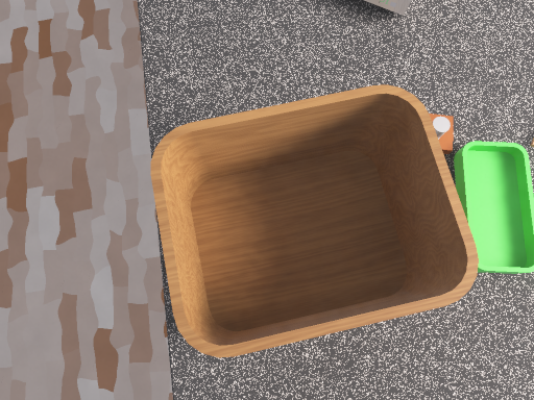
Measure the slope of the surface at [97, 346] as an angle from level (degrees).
roughly 0°
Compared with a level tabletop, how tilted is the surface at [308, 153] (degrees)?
roughly 89°
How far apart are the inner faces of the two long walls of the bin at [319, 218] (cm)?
roughly 17 cm
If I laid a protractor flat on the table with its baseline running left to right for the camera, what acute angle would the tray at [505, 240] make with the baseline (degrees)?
roughly 87°
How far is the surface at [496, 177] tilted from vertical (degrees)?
roughly 90°
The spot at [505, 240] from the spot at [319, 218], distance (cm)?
roughly 21 cm
